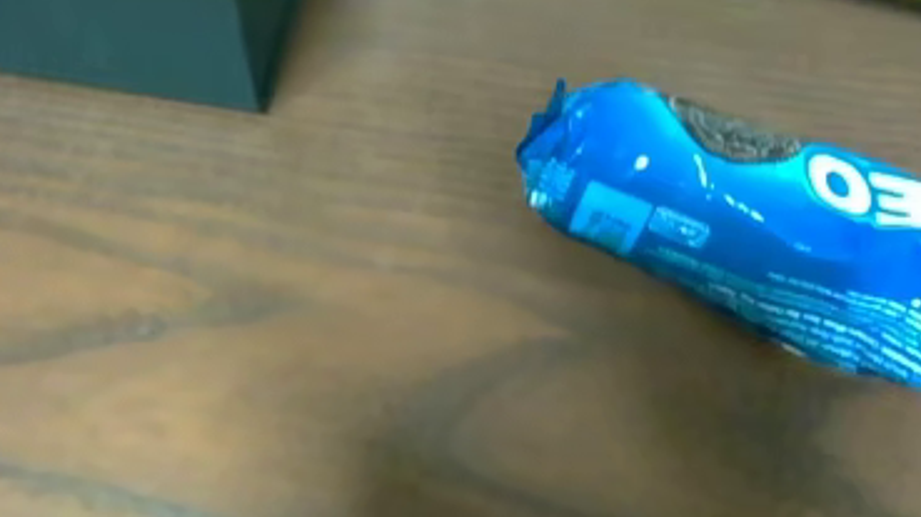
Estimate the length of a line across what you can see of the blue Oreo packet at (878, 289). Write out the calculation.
True size: about 5.1 cm
Edges: (848, 370), (920, 179)
Size in pixels = sqrt((920 - 848)^2 + (370 - 179)^2) = 204 px
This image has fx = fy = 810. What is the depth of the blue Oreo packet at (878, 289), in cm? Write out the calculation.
Distance from the camera = focal length * true size / size in pixels = 810 * 5.1 / 204 = 20.2 cm
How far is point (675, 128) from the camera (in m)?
0.198
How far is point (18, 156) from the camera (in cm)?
23.5
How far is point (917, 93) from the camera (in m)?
0.259
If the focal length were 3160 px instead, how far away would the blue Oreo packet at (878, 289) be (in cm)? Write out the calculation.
Distance from the camera = focal length * true size / size in pixels = 3160 * 5.1 / 204 = 79.0 cm
